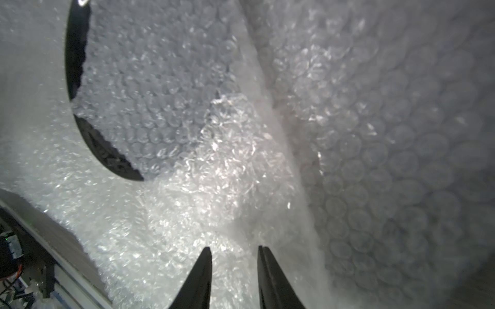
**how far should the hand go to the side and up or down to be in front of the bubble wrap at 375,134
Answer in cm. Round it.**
Right 6 cm / up 6 cm

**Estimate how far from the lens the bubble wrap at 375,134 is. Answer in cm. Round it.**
7 cm

